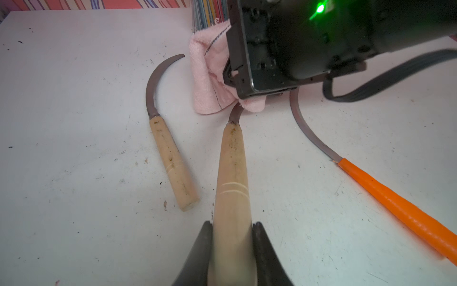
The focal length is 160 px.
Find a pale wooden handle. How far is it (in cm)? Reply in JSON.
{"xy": [183, 187], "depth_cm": 17.8}
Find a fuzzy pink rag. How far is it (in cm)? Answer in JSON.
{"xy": [215, 95], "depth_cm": 23.3}
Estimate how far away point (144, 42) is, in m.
0.34
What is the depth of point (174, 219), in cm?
18.2
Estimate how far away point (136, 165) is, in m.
0.21
